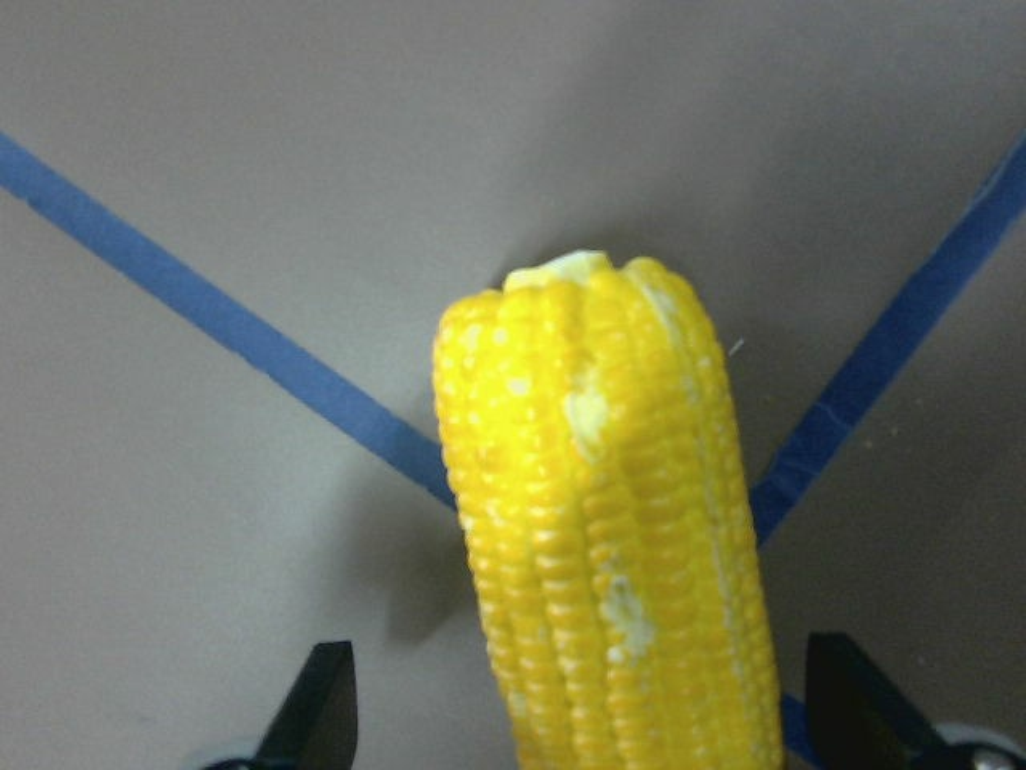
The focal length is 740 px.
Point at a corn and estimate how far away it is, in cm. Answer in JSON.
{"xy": [585, 409], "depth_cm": 10.9}
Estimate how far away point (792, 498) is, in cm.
15.7
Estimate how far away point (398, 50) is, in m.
0.155
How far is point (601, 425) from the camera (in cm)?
10.9
